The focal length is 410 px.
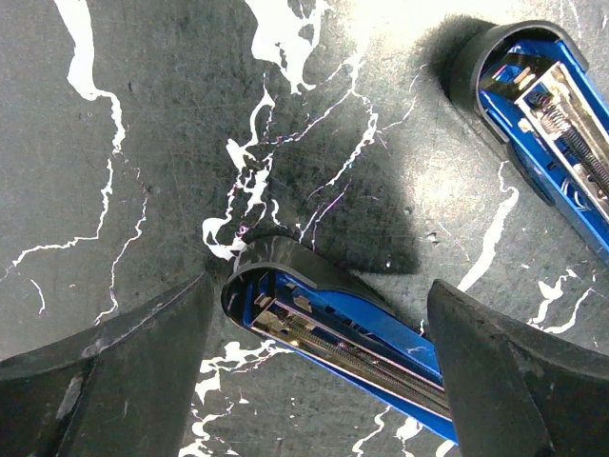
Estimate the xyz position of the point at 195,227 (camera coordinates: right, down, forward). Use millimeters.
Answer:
(-37, 0, 143)

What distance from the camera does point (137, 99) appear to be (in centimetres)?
12.3

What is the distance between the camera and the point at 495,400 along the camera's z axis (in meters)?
0.09

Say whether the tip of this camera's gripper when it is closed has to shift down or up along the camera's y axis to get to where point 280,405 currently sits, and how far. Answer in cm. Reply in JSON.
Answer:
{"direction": "down", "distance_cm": 6.2}

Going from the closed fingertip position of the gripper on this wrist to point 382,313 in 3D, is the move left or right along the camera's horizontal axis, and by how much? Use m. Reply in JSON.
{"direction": "right", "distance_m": 0.024}

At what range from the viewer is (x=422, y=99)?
12.5 cm

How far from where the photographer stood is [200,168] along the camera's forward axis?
0.13 metres

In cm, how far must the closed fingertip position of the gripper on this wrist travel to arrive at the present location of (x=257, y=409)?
8.1

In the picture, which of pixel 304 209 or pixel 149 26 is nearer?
pixel 149 26

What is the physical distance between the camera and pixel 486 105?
0.352 feet

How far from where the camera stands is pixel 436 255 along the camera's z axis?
0.503ft

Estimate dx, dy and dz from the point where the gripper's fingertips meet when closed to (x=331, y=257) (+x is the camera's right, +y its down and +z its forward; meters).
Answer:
(0.005, -0.008, 0.002)

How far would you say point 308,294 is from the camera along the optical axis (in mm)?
131

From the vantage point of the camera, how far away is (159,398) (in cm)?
10.3

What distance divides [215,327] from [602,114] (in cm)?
14.7

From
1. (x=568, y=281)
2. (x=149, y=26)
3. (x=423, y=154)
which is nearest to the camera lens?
(x=149, y=26)

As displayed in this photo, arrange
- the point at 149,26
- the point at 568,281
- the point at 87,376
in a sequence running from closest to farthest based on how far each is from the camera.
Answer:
the point at 87,376, the point at 149,26, the point at 568,281

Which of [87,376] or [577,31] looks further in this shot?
[577,31]

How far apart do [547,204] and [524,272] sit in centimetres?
3.0

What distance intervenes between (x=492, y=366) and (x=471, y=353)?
13mm

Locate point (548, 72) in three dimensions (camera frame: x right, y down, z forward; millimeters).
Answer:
(58, -37, 95)

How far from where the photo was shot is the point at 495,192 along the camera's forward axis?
0.465 ft

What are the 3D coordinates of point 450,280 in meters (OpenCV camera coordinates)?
(0.058, 0.020, 0.159)

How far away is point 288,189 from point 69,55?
0.238 ft

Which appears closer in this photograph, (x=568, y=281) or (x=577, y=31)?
(x=577, y=31)

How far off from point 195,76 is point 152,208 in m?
0.05

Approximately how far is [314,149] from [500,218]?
2.87 inches
